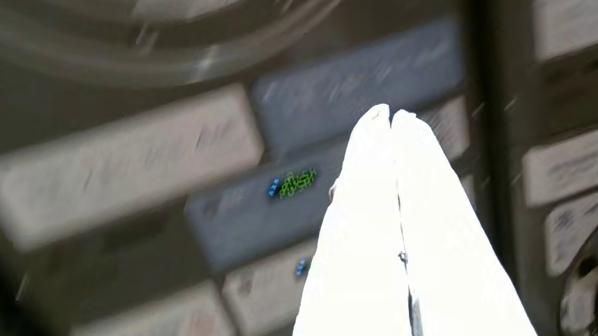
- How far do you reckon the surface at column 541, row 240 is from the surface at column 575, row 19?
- About 38.6 cm
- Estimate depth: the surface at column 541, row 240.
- About 78.1 cm
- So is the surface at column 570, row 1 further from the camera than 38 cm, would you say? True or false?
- True
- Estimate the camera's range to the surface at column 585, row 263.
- About 82.1 cm
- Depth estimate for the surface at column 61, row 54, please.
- About 49.9 cm
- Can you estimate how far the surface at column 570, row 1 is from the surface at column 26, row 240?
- About 75.5 cm
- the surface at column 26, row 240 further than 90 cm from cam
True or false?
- False
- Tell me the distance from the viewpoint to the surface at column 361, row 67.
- About 57.7 cm
